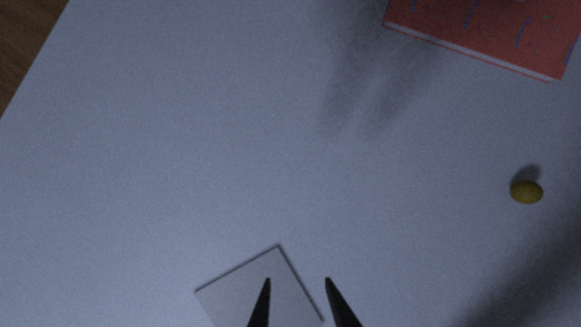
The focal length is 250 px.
### Checking: how far is the tile at <241, 296> from my camera right now? Use a full sentence.
Along the camera's viewing axis, the tile at <241, 296> is 28.2 centimetres out.

### Straight-line distance, the spot at <139, 250> to the ball at <525, 191>? Use a full sentence.
The actual distance between the spot at <139, 250> and the ball at <525, 191> is close to 41.6 centimetres.

### For this photo, is the spot at <580, 246> or the spot at <138, 148> closer to the camera? Use a full sentence.
Checking the spot at <580, 246> against the spot at <138, 148>, the one with less depth is the spot at <138, 148>.

### Distance of the ball at <525, 191> from the lens? Use a full sentence.
The distance between the lens and the ball at <525, 191> is 27.4 centimetres.

### Determine whether the book at <497, 21> is located at a distance greater than 60 centimetres from the camera. Yes or no?
no

### How far is the book at <497, 21> to the tile at <241, 296>? Use a full sentence.
The actual distance between the book at <497, 21> and the tile at <241, 296> is close to 39.2 centimetres.

### Let me know the depth of the spot at <361, 167>. Use a full sentence.
The estimated depth of the spot at <361, 167> from the camera is 28.1 centimetres.

### Checking: how far is the spot at <122, 307> from the spot at <496, 14>? Use a full sentence.
The distance from the spot at <122, 307> to the spot at <496, 14> is 50.2 centimetres.

